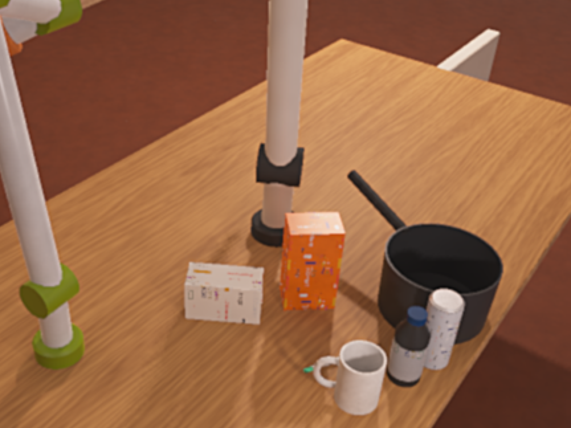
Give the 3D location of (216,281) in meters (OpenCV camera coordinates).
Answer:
(-0.116, 0.114, 1.203)

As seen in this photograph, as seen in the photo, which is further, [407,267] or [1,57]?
[407,267]

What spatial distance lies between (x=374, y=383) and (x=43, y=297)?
19.76 inches

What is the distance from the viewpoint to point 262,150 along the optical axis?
1337mm

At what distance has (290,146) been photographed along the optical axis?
1.30 meters

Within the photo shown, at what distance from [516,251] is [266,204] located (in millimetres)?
513

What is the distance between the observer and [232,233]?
4.748 ft

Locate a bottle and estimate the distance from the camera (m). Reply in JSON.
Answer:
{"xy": [410, 349], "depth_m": 1.095}

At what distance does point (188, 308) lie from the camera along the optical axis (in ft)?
4.01

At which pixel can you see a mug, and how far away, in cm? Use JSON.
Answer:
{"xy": [354, 384], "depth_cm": 105.6}

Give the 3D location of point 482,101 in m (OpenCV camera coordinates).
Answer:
(0.550, -0.314, 2.034)

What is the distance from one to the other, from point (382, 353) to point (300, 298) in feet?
0.73

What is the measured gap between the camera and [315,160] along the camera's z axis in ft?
5.60

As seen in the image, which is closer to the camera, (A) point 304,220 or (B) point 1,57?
(B) point 1,57

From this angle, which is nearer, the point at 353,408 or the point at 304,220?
the point at 353,408

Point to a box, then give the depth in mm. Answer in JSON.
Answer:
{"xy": [311, 260], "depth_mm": 1211}

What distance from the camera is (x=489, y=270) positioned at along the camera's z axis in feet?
4.22

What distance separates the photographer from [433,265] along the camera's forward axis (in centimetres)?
137.1

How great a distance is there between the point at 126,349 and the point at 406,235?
537 millimetres

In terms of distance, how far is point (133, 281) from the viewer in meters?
1.31

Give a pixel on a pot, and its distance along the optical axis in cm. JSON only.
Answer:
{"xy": [433, 268], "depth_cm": 137.4}
